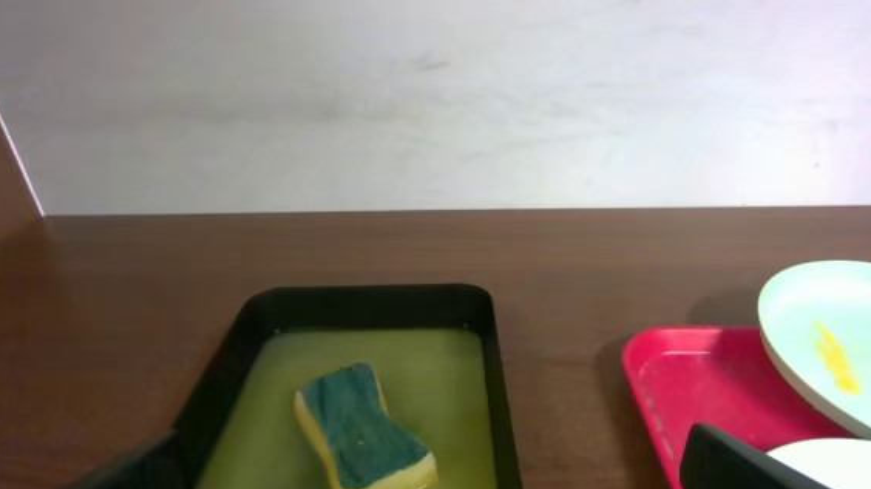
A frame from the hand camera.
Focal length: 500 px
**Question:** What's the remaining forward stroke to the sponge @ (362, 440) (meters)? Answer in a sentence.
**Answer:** Only counting the approach direction, the sponge @ (362, 440) is forward of the fingertip plane by 0.138m.

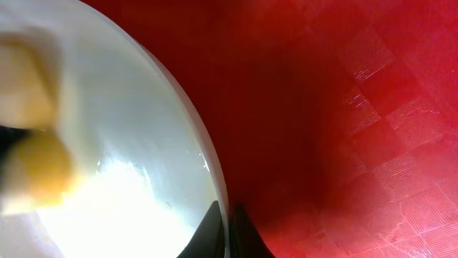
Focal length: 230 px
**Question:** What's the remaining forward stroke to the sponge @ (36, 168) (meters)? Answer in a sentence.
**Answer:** Only counting the approach direction, the sponge @ (36, 168) is forward of the fingertip plane by 0.047m.

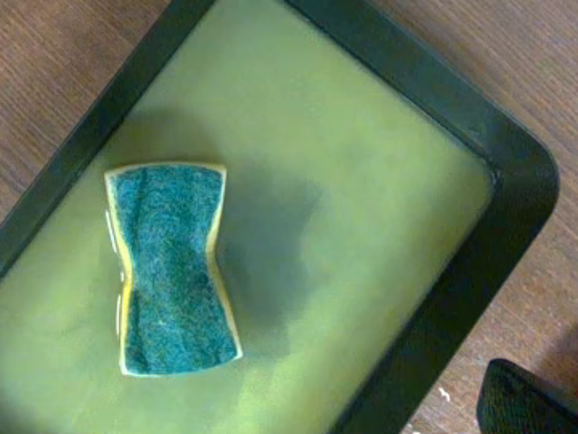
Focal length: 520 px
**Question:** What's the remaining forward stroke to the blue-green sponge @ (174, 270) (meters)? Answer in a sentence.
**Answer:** Only counting the approach direction, the blue-green sponge @ (174, 270) is forward of the fingertip plane by 0.119m.

